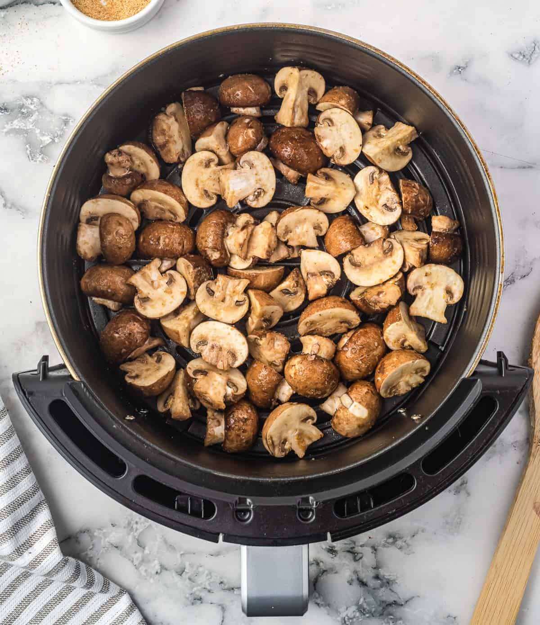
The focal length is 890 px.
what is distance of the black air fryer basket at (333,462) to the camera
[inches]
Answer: 17.4 in.
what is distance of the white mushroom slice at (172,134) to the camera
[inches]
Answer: 18.1 in.
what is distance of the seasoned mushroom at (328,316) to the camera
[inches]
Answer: 17.6 in.
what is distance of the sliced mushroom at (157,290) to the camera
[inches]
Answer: 17.7 in.
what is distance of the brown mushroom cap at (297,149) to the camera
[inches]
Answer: 17.7 in.
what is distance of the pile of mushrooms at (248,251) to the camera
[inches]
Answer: 17.8 in.
